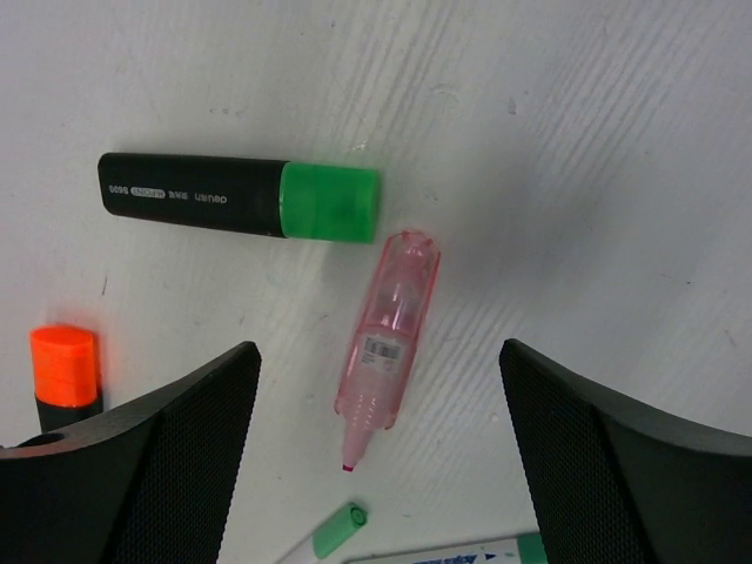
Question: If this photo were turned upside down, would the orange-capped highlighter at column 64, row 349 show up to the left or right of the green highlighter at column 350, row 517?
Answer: Right.

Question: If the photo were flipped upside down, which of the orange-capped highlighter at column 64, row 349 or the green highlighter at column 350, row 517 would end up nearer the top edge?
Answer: The green highlighter.

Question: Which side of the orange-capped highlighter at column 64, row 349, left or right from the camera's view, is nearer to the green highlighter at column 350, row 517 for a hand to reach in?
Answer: Right.

